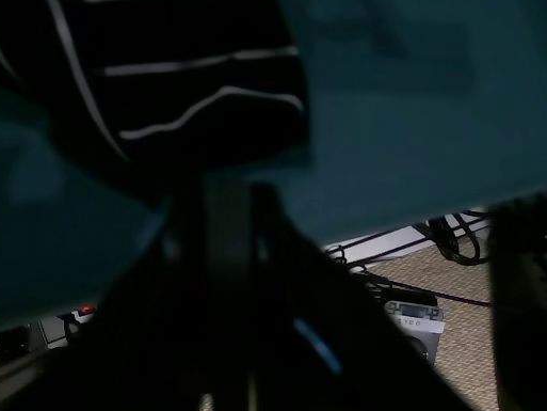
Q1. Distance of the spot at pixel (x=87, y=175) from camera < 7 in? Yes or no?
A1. no

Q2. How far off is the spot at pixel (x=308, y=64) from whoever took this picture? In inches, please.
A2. 8.9 in

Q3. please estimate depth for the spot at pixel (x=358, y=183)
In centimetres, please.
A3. 22.3 cm

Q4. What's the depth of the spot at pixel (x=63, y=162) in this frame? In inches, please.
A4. 9.3 in

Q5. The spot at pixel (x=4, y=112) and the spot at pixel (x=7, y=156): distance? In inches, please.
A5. 0.7 in

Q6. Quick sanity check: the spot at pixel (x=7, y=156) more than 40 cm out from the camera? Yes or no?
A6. no

